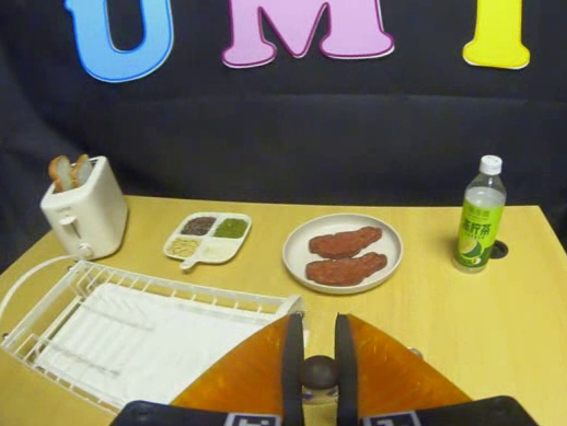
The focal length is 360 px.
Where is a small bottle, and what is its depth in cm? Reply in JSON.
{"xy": [481, 214], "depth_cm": 45.6}
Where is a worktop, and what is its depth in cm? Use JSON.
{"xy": [489, 327], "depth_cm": 40.0}
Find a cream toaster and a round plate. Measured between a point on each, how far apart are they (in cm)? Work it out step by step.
Cream toaster: pixel (84, 214), depth ≈ 53.4 cm
Round plate: pixel (298, 256), depth ≈ 57.3 cm
Offset across the image ≈ 39.0 cm
Depth offset = 57.3 - 53.4 = 3.9 cm
Distance = sqrt(offset across the image^2 + depth offset^2) = sqrt(39.0^2 + 3.9^2) = 39.2 cm
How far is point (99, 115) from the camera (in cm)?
75.7
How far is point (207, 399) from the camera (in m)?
0.08
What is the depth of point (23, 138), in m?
0.77
